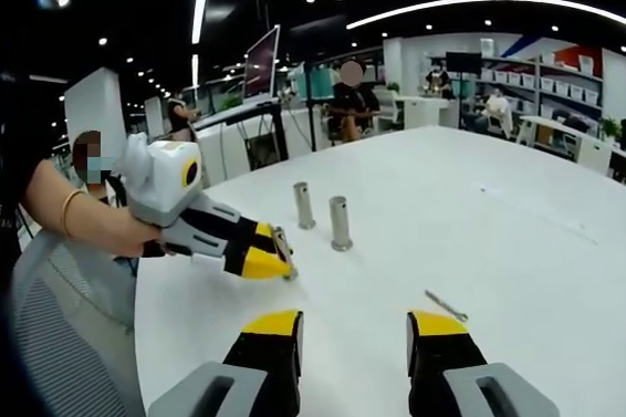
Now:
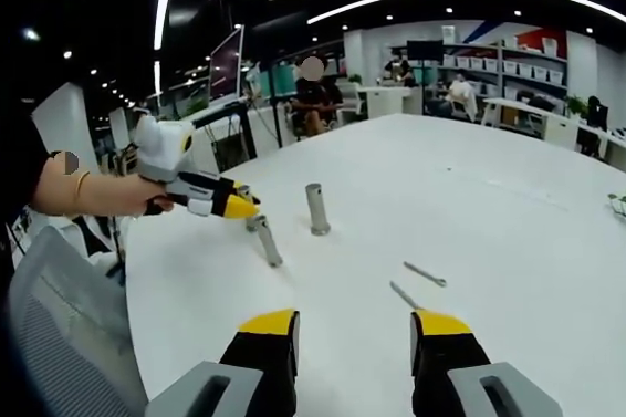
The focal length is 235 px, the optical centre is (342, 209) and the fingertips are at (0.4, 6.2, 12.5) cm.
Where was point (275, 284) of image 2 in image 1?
[289, 298]
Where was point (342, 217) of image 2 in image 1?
[365, 233]
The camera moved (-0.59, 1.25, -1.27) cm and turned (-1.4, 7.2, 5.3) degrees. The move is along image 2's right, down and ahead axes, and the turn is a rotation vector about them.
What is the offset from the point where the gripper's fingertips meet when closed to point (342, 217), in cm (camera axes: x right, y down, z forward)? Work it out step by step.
In image 1: (365, 233)
Lens distortion: small
With the camera's turn undone = (365, 233) rotated by (1.4, -7.2, -5.3) degrees = (337, 226)
Disparity in y = 226 - 217 = 9 px, too small to triangulate
Depth ≈ 33.0 cm
Right of the camera = (x - centre x) · depth / focal length = (342 - 342) · 33.0 / 235 = 0.0 cm
Down from the camera = (y - centre y) · depth / focal length = (217 - 209) · 33.0 / 235 = 1.1 cm
From the fingertips = (right, down, depth) - fingertips = (0.0, 1.1, 33.0) - (0.4, 6.2, 12.5) = (-0.4, -5.1, 20.5) cm
Would closing now pinch that exact spot? no
